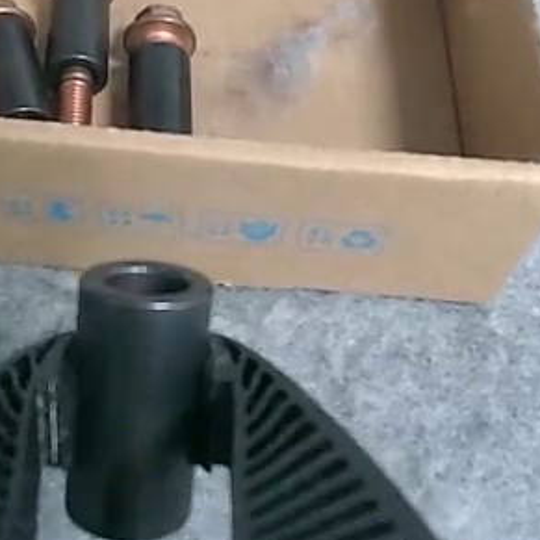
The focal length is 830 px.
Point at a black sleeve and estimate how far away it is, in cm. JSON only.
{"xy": [134, 448], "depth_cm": 11.6}
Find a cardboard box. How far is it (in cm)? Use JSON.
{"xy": [180, 221], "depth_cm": 18.5}
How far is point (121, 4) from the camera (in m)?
0.264
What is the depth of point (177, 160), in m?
0.168
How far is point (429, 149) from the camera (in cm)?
23.4
